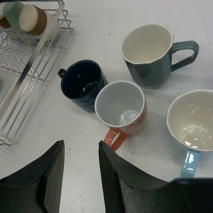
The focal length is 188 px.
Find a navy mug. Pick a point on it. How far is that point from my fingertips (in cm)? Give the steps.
Where the fingertips would meet: at (80, 140), depth ≈ 14.9 cm
Navy mug: at (82, 85), depth ≈ 44.0 cm
Forward = object depth − fingertip depth = 44.0 − 14.9 = 29.1 cm
Right of the fingertips ≈ 0.1 cm
Down from the fingertips ≈ -9.4 cm
Straight-line distance = √(forward² + right² + down²) = √(29.1² + 0.1² + (-9.4)²) = 30.6 cm
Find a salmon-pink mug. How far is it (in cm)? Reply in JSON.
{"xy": [121, 109], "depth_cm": 38.0}
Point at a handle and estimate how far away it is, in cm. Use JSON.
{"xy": [178, 65], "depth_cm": 33.4}
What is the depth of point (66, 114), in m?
0.463
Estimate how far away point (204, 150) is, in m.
0.224
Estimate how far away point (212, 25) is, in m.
0.382
